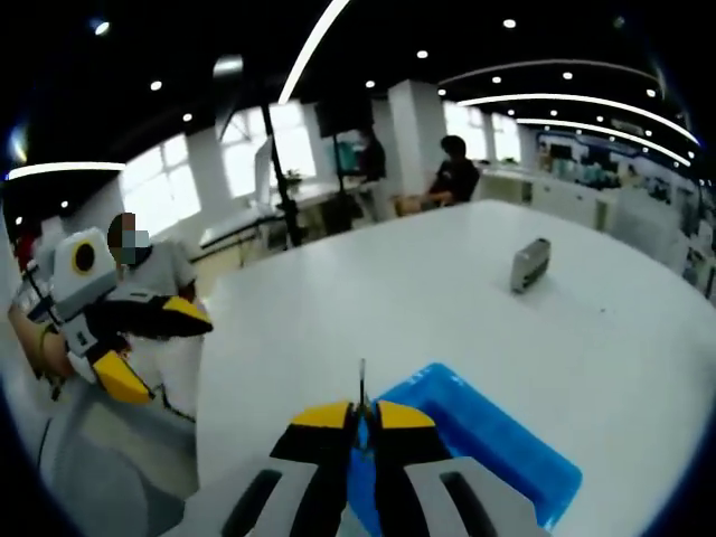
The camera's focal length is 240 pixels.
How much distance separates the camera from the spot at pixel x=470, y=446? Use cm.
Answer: 15.2
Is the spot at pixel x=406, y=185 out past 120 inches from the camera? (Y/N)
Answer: Y
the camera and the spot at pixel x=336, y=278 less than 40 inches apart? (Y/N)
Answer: Y
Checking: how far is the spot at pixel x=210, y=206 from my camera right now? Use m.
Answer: 3.329
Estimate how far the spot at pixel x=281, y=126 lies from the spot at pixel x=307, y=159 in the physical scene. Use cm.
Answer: 79.2
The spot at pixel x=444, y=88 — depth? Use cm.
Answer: 328.1
